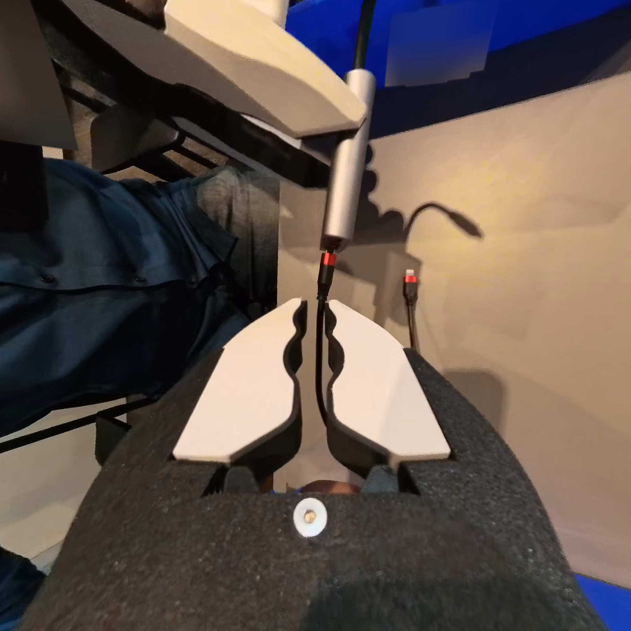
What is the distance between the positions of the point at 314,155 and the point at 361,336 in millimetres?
92

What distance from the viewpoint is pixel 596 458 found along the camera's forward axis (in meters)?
0.19

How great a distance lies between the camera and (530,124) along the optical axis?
19.5 cm

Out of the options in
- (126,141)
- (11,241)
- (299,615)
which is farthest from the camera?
(126,141)

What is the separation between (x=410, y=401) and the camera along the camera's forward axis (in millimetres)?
76

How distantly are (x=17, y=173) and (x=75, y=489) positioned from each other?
7.101 feet

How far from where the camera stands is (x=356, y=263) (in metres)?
0.26

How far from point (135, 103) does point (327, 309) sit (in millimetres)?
136

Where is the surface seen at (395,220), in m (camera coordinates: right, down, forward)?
(0.070, -0.082, 0.242)

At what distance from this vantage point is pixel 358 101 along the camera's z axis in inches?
3.31

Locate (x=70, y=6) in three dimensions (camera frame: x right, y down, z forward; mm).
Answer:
(-71, -90, 84)

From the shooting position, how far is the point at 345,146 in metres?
0.09

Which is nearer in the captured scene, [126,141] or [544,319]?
[544,319]

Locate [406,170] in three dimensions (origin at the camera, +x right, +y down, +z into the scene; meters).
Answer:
(0.077, -0.122, 0.235)

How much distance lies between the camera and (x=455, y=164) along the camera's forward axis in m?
0.22

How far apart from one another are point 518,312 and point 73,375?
1.686ft

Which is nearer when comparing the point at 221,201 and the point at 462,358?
the point at 462,358

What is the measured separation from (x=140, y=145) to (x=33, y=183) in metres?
0.39

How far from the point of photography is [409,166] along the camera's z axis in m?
0.23

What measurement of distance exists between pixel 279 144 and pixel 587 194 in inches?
7.97

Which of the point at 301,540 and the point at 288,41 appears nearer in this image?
the point at 301,540

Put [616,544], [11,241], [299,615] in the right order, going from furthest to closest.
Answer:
[11,241]
[616,544]
[299,615]

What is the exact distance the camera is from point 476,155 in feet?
0.69
